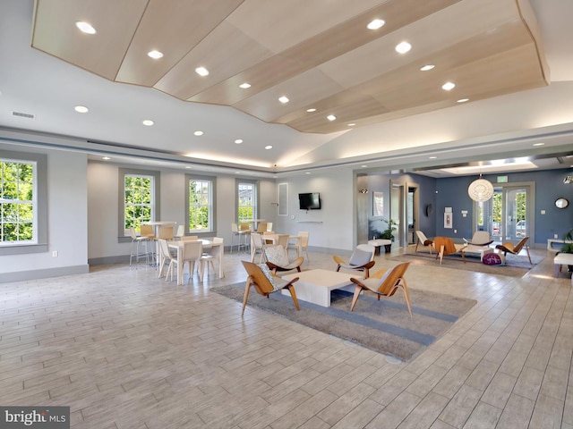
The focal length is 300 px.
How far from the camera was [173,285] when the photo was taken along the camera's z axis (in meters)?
5.52

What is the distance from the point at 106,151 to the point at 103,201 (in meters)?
1.70

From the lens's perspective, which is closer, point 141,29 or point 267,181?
point 141,29

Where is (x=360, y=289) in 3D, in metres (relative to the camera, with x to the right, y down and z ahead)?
(0.95, 0.96, 3.88)

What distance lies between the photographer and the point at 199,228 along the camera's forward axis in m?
9.55

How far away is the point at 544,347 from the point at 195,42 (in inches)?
185

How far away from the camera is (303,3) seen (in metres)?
2.54

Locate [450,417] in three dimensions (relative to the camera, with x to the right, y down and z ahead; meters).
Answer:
(1.09, 1.36, 2.01)

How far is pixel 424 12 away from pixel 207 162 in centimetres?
658

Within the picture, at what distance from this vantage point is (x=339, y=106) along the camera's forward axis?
527 centimetres

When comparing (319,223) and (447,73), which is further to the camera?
(319,223)

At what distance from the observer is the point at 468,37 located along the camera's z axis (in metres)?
3.11

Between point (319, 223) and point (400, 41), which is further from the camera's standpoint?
point (319, 223)

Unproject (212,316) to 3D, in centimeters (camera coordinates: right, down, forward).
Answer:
(-96, 133, 390)

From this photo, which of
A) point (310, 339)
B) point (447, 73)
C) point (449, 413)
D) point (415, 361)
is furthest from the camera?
point (447, 73)

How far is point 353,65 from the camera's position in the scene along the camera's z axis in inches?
149

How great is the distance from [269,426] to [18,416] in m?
1.72

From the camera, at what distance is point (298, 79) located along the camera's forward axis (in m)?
4.22

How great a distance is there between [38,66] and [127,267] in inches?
181

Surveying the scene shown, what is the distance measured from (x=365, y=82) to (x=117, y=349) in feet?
14.5

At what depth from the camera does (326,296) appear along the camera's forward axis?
13.6 ft

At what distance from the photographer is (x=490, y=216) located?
1190 cm

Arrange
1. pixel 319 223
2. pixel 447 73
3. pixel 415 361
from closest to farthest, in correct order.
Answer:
pixel 415 361, pixel 447 73, pixel 319 223
